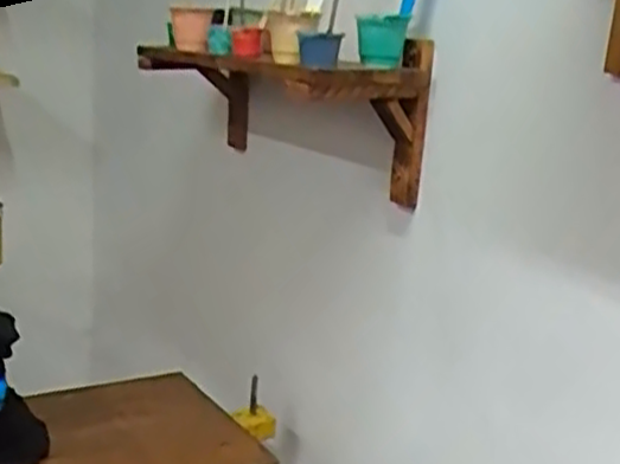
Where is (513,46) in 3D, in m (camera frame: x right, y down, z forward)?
(0.300, -0.273, 1.259)

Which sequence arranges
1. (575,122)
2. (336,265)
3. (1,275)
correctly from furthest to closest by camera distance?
(1,275) → (336,265) → (575,122)

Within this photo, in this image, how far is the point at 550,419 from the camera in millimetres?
1102

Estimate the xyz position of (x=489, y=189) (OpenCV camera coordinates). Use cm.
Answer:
(27.9, -6.6, 133.3)

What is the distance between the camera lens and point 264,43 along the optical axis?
1.427 metres

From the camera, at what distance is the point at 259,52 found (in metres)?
1.449

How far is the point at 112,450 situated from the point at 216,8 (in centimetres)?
81.1

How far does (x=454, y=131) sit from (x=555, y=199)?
0.220 metres

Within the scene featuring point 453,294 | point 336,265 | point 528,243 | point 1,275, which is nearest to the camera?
point 528,243

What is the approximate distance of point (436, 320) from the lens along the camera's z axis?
1.460 m

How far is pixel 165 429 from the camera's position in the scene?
1.496 m

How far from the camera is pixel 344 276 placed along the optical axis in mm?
1666

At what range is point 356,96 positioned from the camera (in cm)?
126.7

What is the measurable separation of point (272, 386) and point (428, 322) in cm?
41.3

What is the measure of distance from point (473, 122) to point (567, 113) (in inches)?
8.05

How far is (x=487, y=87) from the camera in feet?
4.260

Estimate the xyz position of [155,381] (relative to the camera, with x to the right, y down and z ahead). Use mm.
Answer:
(-295, 287, 1654)

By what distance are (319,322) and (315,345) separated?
0.159 feet

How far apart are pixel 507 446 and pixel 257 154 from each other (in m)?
0.972

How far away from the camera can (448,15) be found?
127.9 centimetres

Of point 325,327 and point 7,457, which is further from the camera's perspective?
point 325,327

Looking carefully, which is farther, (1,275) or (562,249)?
(1,275)
